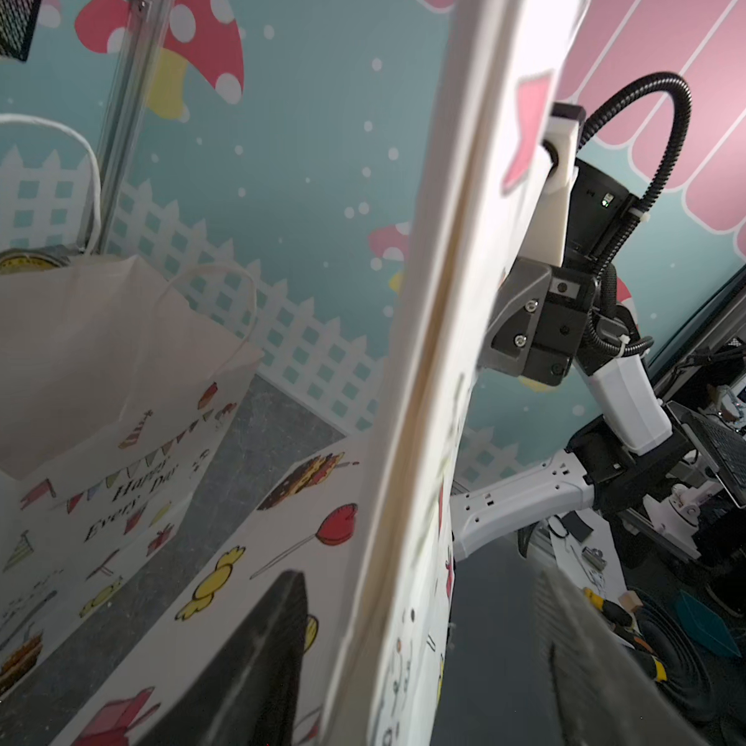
gripper tip distance to the bag at (25, 408):
41.5 centimetres
